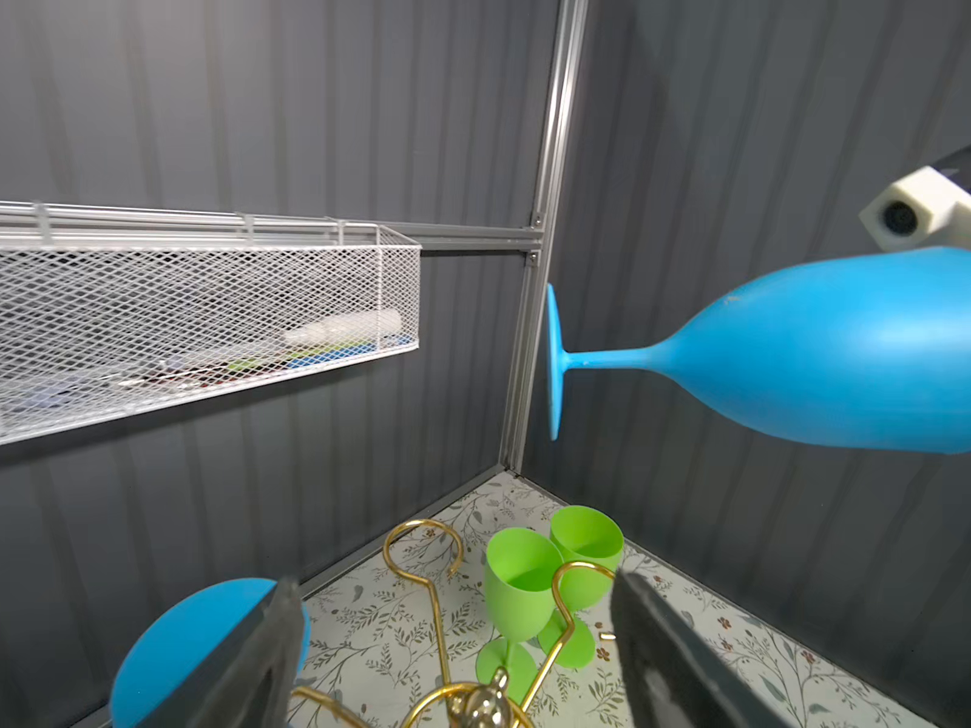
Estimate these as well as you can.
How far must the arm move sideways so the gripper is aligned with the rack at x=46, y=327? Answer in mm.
left: 270
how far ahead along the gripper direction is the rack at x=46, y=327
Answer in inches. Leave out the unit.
7.4
